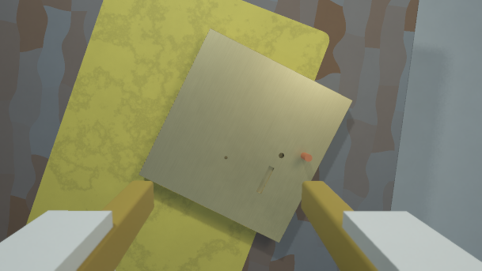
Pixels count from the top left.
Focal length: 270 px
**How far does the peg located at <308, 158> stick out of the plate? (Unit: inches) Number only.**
0.7

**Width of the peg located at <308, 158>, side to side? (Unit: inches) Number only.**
0.4

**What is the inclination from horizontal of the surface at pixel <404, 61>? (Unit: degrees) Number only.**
0

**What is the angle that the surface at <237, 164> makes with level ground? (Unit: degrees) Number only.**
0

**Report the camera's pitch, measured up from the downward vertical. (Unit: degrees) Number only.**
5

